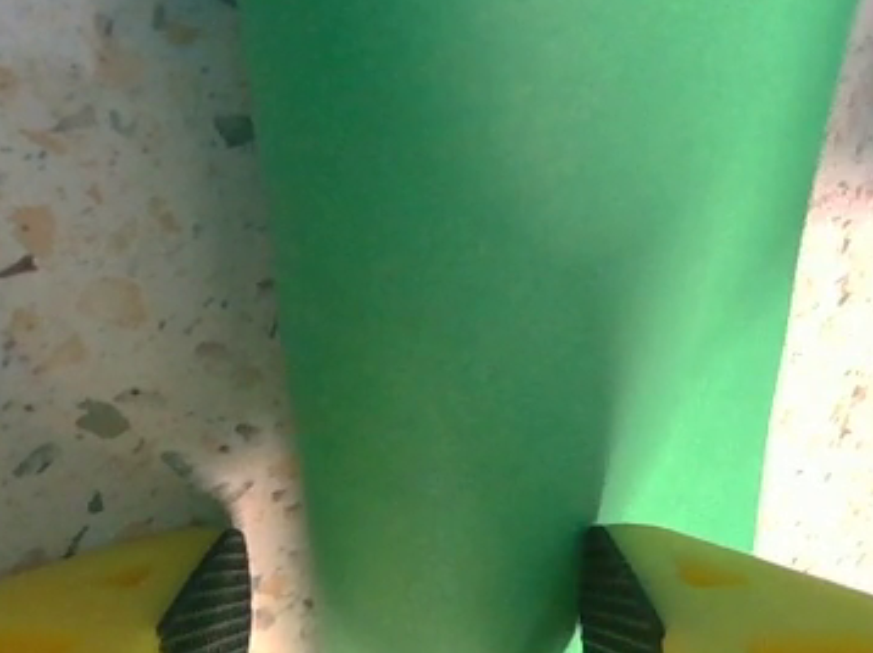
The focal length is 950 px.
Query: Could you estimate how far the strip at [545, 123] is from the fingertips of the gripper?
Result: 5.1 cm, roughly.
